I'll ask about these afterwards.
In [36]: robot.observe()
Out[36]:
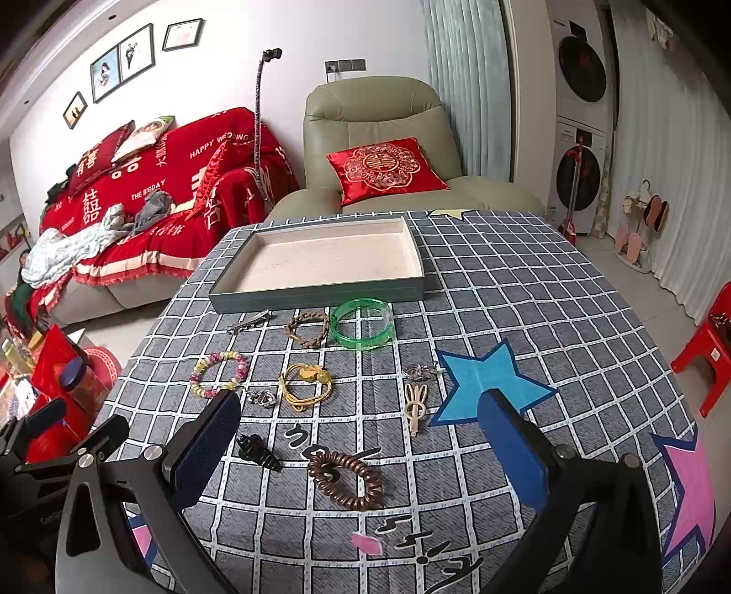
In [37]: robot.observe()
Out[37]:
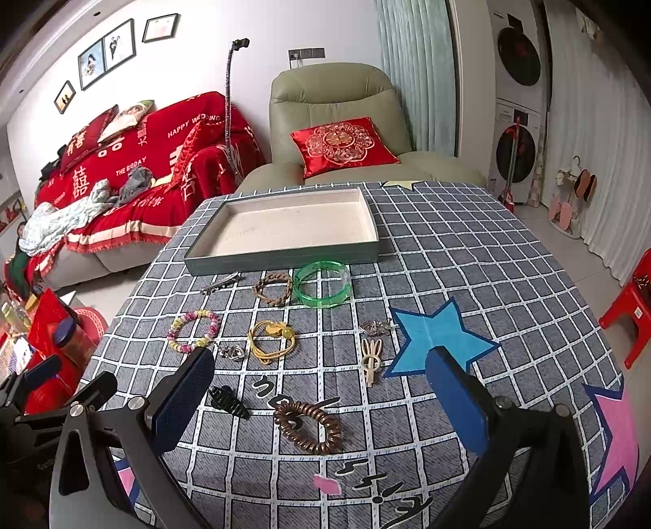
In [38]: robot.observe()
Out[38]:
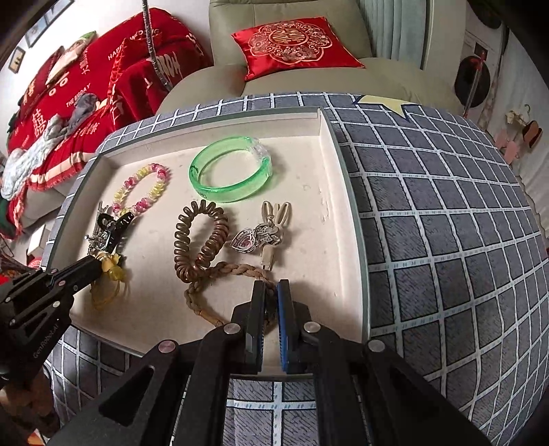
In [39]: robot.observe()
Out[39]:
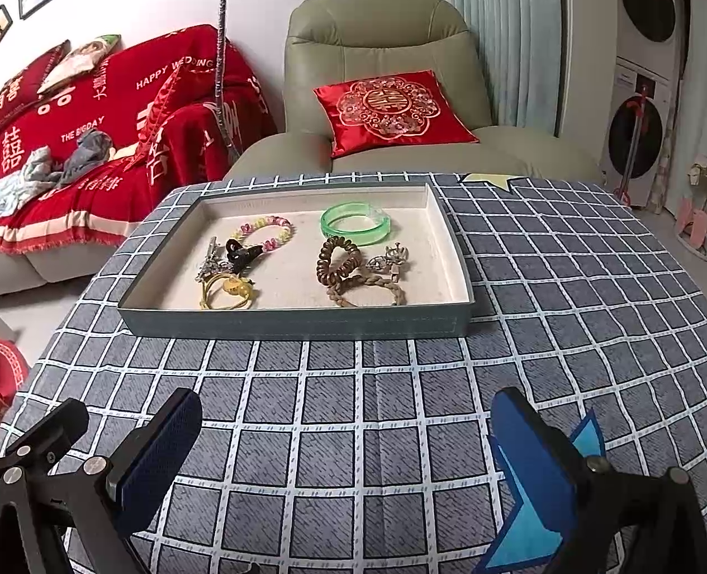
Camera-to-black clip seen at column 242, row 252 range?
In this image, the depth of the black clip seen at column 242, row 252 is roughly 31.8 centimetres.
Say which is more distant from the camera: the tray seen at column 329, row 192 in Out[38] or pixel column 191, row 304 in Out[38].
Between the tray seen at column 329, row 192 in Out[38] and pixel column 191, row 304 in Out[38], the greater distance from the camera belongs to the tray seen at column 329, row 192 in Out[38].
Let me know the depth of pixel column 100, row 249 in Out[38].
By my estimate, pixel column 100, row 249 in Out[38] is 16.0 centimetres from the camera.
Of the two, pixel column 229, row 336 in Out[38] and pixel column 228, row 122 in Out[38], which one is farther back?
Looking at pixel column 229, row 336 in Out[38] and pixel column 228, row 122 in Out[38], the one further back is pixel column 228, row 122 in Out[38].
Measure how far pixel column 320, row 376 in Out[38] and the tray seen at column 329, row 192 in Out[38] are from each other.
Taking depth into account, pixel column 320, row 376 in Out[38] and the tray seen at column 329, row 192 in Out[38] are 13.7 centimetres apart.
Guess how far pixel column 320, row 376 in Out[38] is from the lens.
Pixel column 320, row 376 in Out[38] sits 5.4 centimetres from the camera.
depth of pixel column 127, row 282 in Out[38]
Seen from the camera, pixel column 127, row 282 in Out[38] lies at a depth of 14.5 centimetres.
